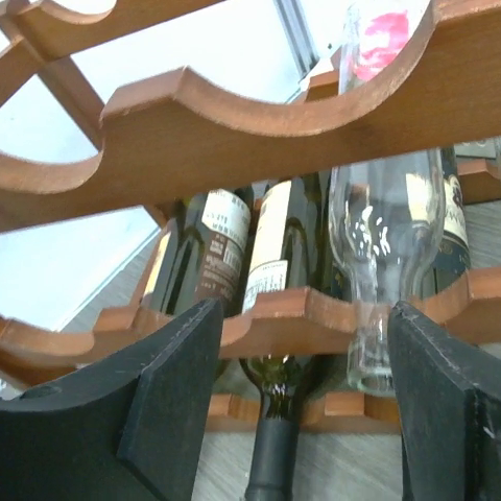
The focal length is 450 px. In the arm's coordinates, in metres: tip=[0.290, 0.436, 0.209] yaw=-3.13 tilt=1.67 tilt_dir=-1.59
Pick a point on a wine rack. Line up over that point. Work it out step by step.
Wine rack: at (495, 70)
Going straight down, the gripper lands at: (340, 381)
Gap right in the picture: about 0.069 m
Gap up in the picture: about 0.013 m
Picture right, in the arm's axes = (cos(yaw), sin(yaw)) = (cos(-3.13), sin(-3.13)) = (-1.000, -0.012)
Picture up, in the arm's axes = (-sin(yaw), cos(yaw)) = (0.012, -1.000)
Move = gap right * picture right + gap up * picture up = 0.069 * (-1.000, -0.012) + 0.013 * (0.012, -1.000) = (-0.069, -0.014) m
New position = tip + move = (0.290, 0.436) + (-0.069, -0.014) = (0.221, 0.422) m
Distance to move = sqrt((-0.069)^2 + (-0.014)^2) = 0.070 m
Lined up to begin with (within 0.02 m)? 0.070 >= 0.02, so no
